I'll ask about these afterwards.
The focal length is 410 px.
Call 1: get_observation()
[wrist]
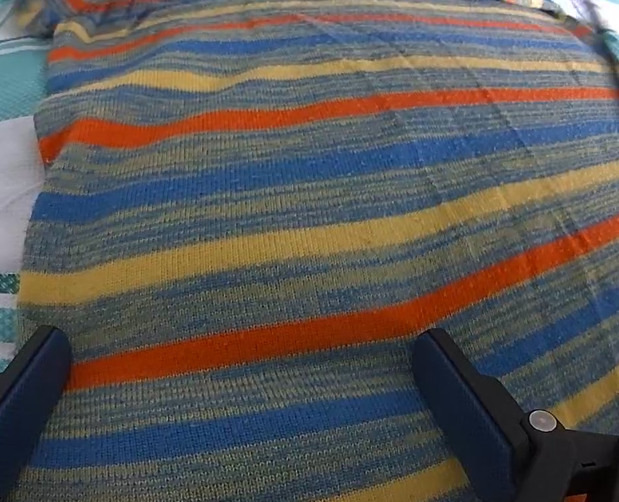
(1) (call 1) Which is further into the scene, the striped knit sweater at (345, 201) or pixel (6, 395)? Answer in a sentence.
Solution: The striped knit sweater at (345, 201) is farther.
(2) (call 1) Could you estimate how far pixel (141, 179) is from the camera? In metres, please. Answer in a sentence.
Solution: It's about 0.119 meters away.
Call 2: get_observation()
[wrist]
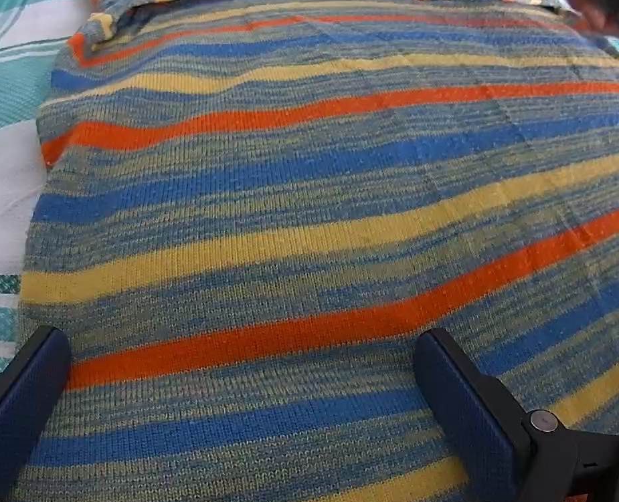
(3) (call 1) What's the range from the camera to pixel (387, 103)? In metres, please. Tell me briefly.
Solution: Estimated at 0.153 meters.
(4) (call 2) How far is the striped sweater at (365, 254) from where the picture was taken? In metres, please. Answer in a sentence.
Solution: It's 0.112 meters away.
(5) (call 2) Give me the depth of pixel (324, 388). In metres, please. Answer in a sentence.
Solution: That's 0.091 meters.
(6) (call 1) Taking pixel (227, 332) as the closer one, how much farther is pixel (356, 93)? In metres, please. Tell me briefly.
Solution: 0.059 meters behind.
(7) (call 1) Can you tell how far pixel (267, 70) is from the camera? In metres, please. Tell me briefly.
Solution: Maybe 0.158 meters.
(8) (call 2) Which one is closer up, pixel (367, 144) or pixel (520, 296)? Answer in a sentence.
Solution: Pixel (520, 296) is nearer the lens.
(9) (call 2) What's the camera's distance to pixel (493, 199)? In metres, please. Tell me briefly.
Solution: About 0.128 meters from the camera.
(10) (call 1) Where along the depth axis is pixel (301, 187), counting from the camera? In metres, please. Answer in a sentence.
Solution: It's about 0.124 meters away.
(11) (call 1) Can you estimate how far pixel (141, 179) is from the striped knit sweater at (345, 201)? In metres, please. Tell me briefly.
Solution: Approximately 0.063 meters.
